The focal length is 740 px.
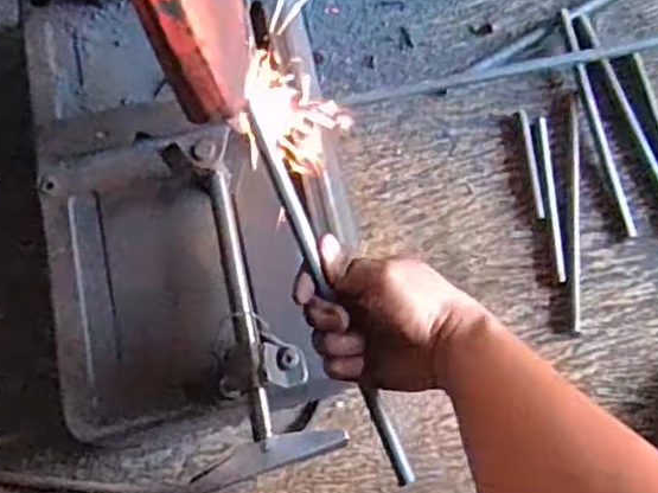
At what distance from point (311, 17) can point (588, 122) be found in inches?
11.96

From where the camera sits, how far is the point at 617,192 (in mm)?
683

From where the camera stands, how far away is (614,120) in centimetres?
69.4

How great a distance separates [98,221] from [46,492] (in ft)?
0.787

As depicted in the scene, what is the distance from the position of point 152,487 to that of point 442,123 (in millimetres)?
428

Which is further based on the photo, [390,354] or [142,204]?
[142,204]

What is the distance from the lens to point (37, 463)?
0.689 metres

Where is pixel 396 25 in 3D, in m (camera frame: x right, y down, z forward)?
(0.071, -0.231, 0.763)

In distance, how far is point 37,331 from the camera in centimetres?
72.5

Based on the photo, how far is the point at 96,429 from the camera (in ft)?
2.064

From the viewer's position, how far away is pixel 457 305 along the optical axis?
0.455 metres

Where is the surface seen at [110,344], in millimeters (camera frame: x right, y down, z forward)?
(-179, 81, 642)

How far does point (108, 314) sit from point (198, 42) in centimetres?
38.0

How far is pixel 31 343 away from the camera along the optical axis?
72.3 cm

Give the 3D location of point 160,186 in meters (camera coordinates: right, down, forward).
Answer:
(-0.144, -0.052, 0.662)

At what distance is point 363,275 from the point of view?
0.469m

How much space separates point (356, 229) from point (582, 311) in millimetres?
226

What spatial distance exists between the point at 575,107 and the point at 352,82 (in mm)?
225

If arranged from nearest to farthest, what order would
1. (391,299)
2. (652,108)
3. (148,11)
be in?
(148,11) → (391,299) → (652,108)

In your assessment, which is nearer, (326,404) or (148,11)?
(148,11)

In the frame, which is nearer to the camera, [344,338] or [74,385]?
[344,338]

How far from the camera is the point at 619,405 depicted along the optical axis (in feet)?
2.096

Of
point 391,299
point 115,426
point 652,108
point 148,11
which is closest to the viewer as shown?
point 148,11
